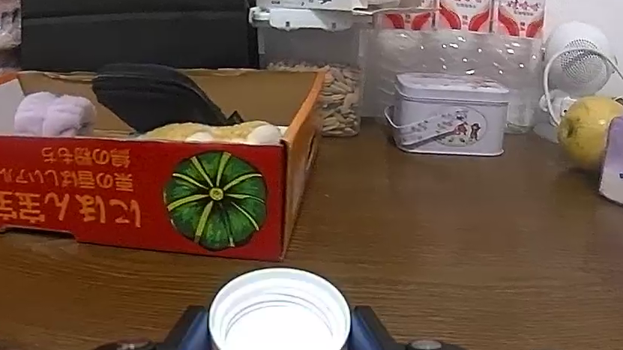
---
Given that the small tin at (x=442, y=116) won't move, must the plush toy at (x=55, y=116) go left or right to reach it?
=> right
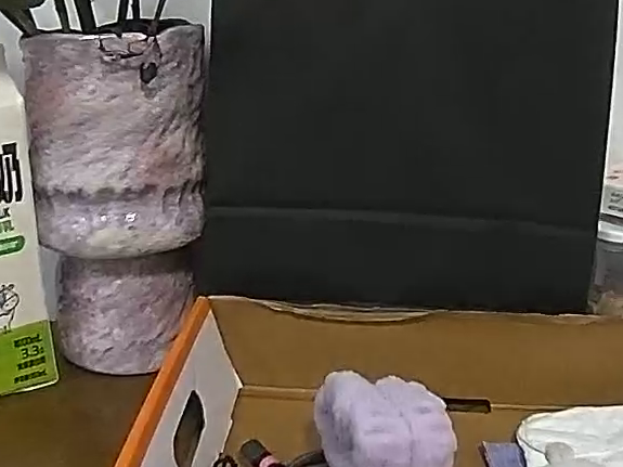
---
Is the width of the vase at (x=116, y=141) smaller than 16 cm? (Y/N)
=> Y
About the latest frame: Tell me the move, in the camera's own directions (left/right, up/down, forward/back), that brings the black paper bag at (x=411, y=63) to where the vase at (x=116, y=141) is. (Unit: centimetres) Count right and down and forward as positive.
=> [-18.3, 4.5, 1.7]
